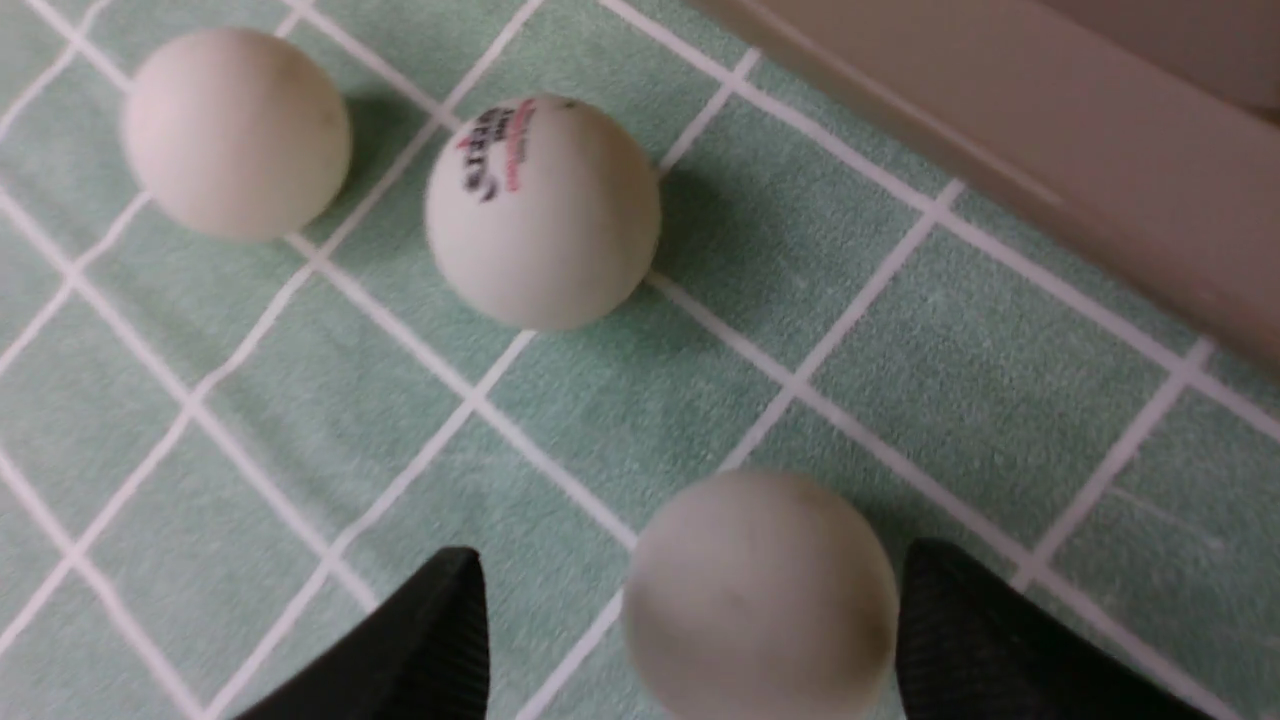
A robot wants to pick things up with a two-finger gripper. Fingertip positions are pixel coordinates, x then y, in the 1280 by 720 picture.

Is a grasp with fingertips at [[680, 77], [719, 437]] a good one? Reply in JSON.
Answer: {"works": false, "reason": "slips"}

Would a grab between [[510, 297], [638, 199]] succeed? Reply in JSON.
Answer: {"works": false, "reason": "too_narrow"}

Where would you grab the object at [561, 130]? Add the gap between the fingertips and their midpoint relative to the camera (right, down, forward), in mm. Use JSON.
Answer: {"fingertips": [[453, 361], [700, 138]], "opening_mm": 63, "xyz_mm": [-16, -24, 171]}

